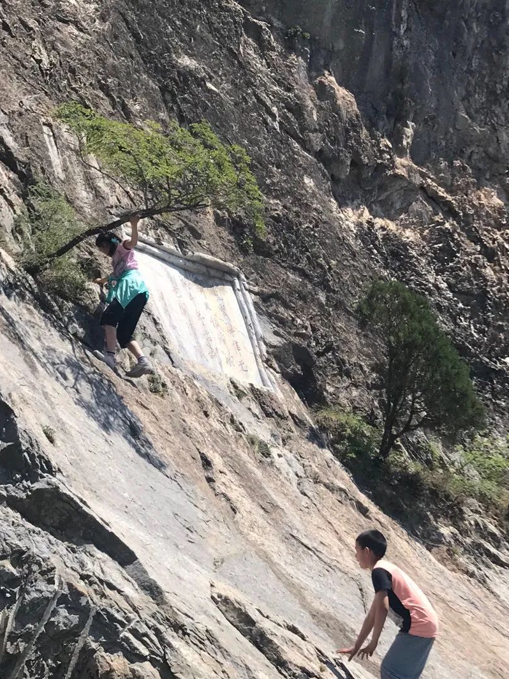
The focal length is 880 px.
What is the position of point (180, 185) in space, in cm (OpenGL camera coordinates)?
(-83, 174, -991)

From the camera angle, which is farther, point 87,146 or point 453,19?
point 453,19

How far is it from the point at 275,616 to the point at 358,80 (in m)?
16.6

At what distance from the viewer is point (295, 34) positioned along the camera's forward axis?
64.2 ft

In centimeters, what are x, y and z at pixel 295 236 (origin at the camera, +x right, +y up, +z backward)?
(79, 198, -1689)

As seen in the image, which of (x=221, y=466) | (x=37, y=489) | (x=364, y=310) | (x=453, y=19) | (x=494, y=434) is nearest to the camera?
(x=37, y=489)

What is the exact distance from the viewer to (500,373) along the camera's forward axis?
20140 mm

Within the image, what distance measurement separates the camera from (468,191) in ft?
72.3

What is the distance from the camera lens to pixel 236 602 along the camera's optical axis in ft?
20.2

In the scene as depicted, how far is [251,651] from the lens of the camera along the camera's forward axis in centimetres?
571

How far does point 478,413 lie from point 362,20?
432 inches

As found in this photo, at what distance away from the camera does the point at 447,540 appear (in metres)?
13.5

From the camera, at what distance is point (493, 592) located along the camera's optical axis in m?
12.9

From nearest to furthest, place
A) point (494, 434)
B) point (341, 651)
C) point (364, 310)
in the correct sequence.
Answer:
point (341, 651), point (364, 310), point (494, 434)

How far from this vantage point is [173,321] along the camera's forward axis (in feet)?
39.8

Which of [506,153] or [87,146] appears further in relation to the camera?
[506,153]

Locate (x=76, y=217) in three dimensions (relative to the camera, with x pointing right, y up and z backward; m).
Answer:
(-2.29, 1.57, -11.32)

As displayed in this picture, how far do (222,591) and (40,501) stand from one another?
1.63 meters

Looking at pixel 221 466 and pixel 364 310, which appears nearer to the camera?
pixel 221 466

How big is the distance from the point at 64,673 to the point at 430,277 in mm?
16490

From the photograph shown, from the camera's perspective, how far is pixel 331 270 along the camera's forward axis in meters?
17.3

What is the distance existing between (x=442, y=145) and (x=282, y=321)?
30.5ft

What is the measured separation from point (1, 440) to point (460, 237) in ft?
56.8
